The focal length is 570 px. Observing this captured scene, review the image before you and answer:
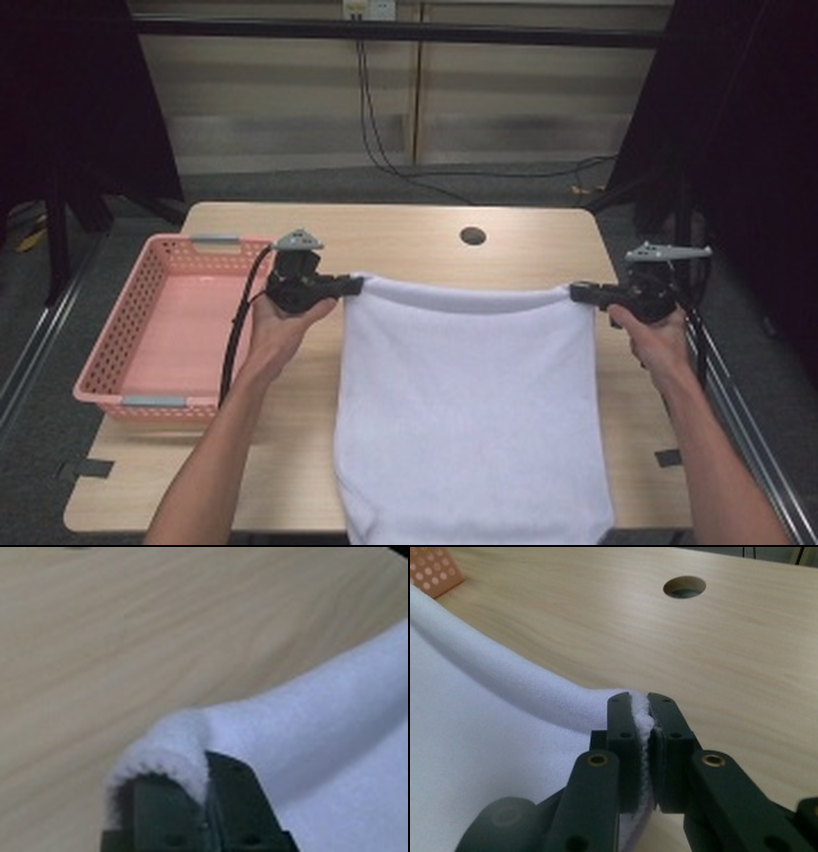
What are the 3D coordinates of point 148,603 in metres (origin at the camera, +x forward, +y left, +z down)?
(0.350, 0.034, -0.057)

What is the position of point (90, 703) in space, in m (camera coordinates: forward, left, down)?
(0.272, 0.055, 0.002)

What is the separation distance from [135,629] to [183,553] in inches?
4.10

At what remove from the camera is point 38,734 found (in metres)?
0.247

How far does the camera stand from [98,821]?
8.81 inches

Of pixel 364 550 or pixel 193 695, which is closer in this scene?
pixel 193 695

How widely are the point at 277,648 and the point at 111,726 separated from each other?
0.134 m

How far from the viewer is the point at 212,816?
0.092 metres

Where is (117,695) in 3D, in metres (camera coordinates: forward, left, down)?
(0.282, 0.044, -0.002)

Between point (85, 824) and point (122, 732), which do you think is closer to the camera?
point (85, 824)

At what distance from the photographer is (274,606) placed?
0.394 metres

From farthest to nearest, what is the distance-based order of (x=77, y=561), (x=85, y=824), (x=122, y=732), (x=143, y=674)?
1. (x=77, y=561)
2. (x=143, y=674)
3. (x=122, y=732)
4. (x=85, y=824)

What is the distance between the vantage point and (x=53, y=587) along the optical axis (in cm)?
33.2

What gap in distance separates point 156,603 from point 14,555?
90mm

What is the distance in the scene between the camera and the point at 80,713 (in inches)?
10.43

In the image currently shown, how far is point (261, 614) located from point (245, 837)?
1.021 ft

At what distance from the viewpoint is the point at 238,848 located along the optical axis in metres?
0.077

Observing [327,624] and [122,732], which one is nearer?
[122,732]

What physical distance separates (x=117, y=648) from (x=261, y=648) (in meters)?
0.092

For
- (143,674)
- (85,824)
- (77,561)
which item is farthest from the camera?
(77,561)

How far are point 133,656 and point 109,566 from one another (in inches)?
3.42

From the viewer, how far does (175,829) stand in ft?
0.274

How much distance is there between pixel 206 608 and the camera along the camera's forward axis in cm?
36.7
